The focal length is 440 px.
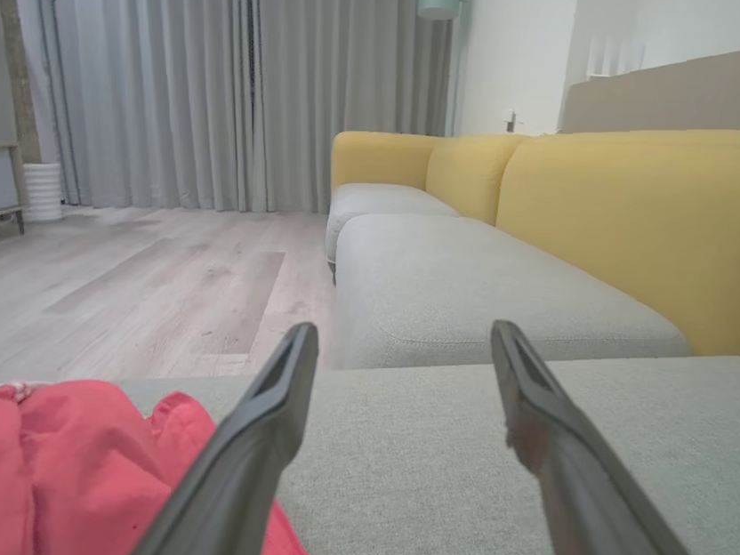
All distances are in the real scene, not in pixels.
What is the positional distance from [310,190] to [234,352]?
2.556 m

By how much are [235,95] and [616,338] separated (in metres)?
3.408

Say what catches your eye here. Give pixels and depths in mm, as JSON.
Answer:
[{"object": "garment", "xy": [29, 477], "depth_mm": 190}]

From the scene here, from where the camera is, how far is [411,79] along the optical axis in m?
3.496

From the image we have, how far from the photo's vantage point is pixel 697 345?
0.718 metres

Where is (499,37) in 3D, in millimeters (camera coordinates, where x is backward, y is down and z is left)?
(-2477, -1365, -738)

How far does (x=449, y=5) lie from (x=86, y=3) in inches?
98.20

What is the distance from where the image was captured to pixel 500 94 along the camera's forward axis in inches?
96.69

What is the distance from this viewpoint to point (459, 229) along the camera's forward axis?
4.331 feet

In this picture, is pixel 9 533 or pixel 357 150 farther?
pixel 357 150

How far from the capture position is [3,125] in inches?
109.85

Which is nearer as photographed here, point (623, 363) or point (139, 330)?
point (623, 363)

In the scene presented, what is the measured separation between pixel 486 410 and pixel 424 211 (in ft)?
4.789

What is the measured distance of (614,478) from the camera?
0.061 metres

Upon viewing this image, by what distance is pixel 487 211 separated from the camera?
174.8 centimetres

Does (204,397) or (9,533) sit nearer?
(9,533)

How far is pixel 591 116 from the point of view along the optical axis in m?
1.611

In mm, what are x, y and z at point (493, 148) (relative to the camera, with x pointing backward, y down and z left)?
(-1769, -527, -504)
